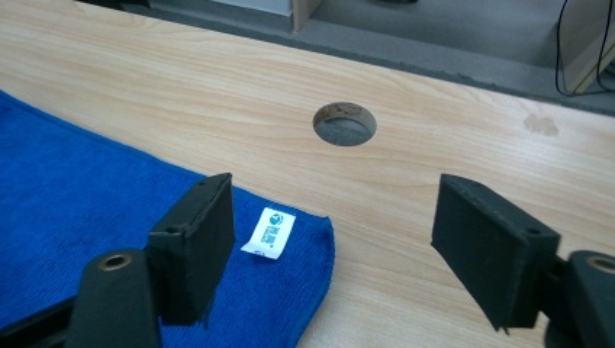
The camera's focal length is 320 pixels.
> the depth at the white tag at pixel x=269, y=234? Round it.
7 inches
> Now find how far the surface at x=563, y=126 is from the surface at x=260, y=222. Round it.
10 inches
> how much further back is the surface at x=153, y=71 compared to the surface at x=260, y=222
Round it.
4 inches
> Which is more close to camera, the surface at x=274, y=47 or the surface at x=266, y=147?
the surface at x=266, y=147
